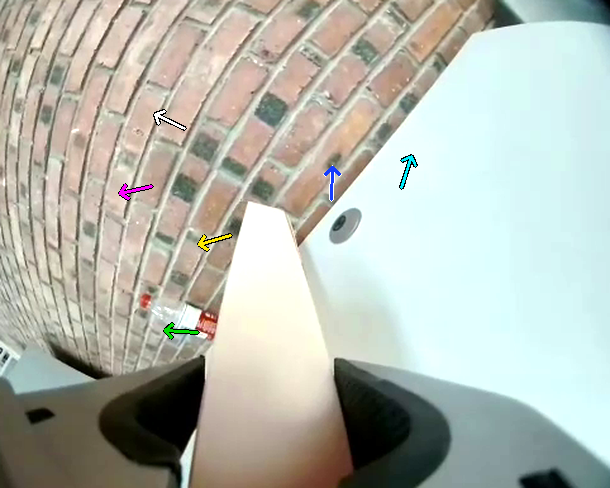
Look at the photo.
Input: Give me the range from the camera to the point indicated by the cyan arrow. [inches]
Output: 10
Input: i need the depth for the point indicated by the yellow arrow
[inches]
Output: 13
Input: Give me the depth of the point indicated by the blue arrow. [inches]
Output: 13
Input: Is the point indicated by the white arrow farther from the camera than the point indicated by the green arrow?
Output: No.
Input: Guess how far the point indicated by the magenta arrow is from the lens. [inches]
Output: 10
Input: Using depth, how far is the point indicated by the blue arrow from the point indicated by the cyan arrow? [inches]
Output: 5
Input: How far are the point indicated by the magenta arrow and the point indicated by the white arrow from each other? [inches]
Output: 6
